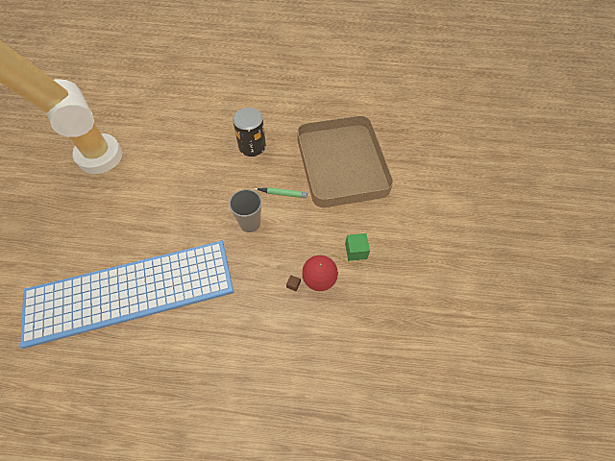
The distance between the lens and the can at (250, 132) is 96.5 centimetres.
The photo places the cup at (246, 206) at a depth of 93.4 centimetres.
Looking at point (309, 48) and the cube at (356, 247), what sits nearer the lens is the cube at (356, 247).
